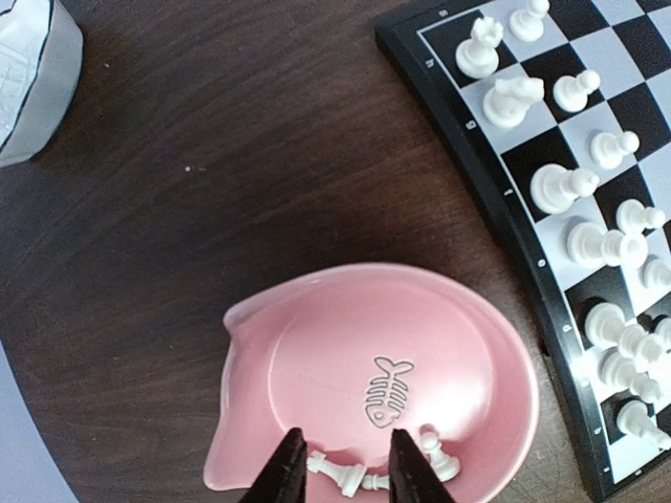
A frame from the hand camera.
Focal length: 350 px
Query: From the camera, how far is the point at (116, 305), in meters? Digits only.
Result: 0.185
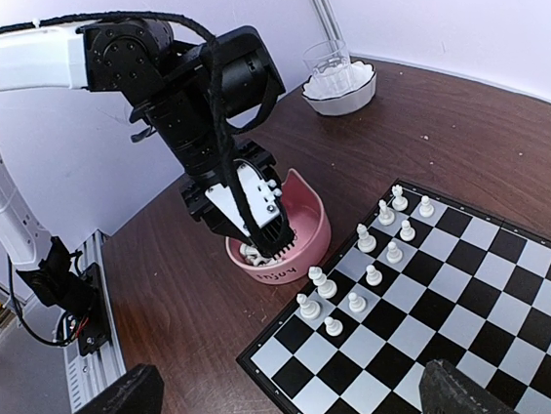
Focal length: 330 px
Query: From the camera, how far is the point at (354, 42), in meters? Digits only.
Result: 0.718
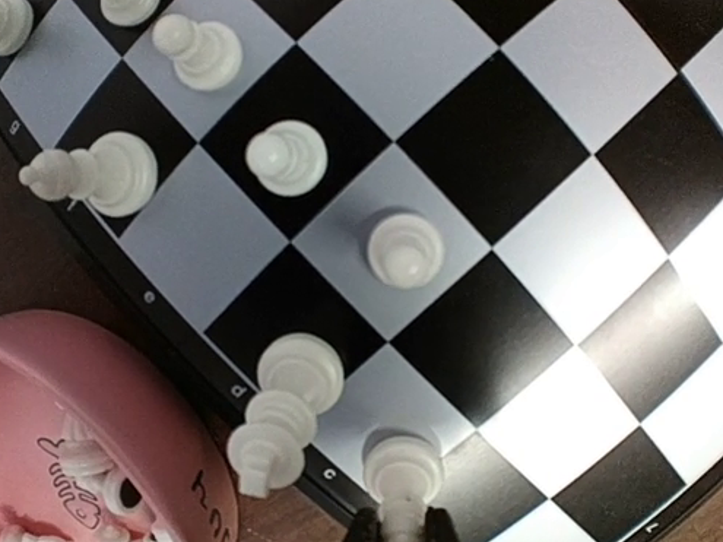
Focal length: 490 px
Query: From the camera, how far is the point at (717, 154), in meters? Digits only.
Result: 0.096
